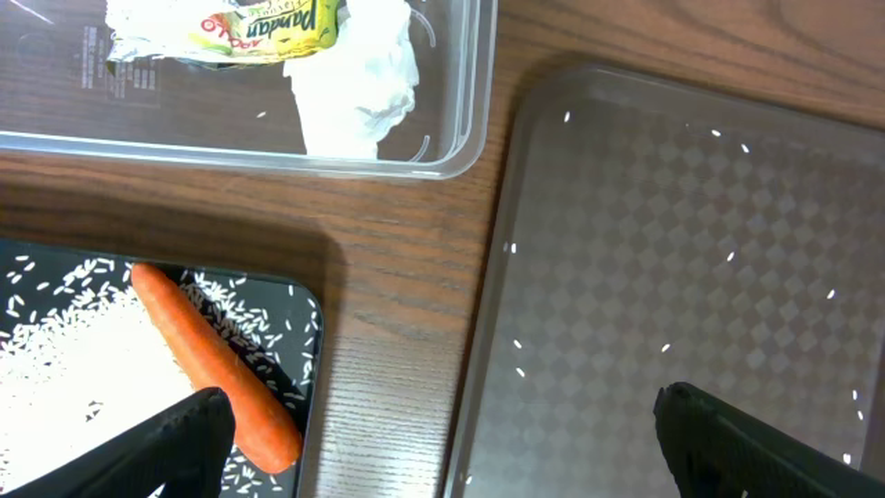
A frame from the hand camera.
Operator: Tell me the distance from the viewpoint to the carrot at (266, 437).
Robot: Approx. 0.246 meters
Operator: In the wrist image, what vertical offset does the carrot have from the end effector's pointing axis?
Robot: 0.129 meters down
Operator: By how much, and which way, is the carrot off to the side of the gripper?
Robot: 0.098 meters to the left
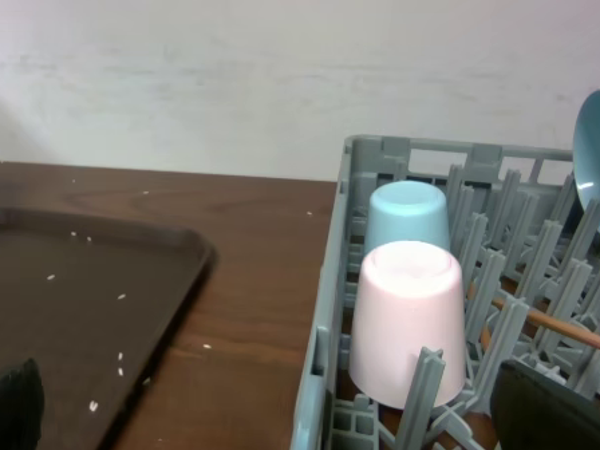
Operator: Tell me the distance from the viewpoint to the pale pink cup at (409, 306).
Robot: Approx. 0.234 meters
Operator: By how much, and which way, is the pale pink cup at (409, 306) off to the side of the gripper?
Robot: 0.072 meters to the right
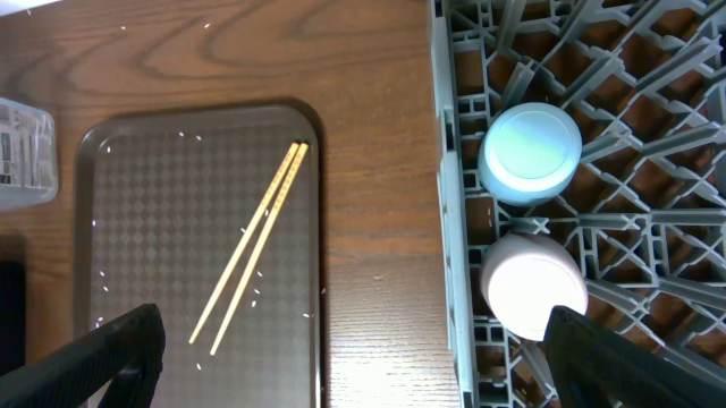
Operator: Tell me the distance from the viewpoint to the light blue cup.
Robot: Approx. 0.228 meters
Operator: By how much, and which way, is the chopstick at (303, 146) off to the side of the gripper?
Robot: 0.059 meters to the left
